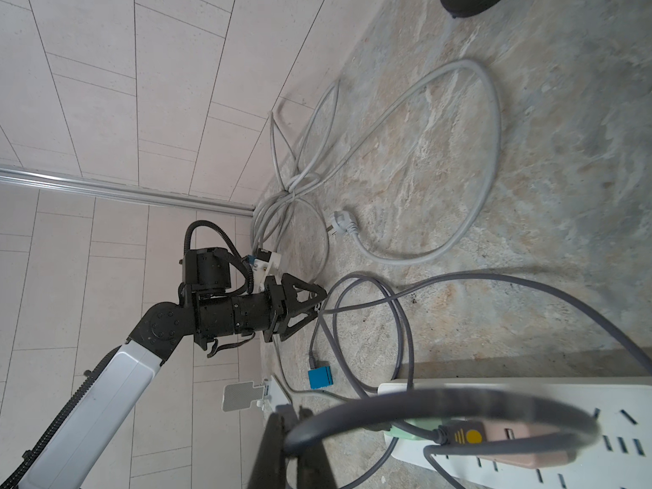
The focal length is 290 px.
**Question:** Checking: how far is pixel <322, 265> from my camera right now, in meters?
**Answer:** 0.517 meters.

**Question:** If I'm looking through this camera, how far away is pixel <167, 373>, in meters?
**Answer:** 0.654 meters.

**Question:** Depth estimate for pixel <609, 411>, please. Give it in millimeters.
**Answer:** 192 millimeters.

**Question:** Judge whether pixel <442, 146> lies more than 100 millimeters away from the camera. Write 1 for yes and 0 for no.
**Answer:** 1

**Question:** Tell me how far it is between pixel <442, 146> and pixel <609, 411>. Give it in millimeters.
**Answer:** 245 millimeters.

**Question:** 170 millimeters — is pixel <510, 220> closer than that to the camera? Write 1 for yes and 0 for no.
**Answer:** 0

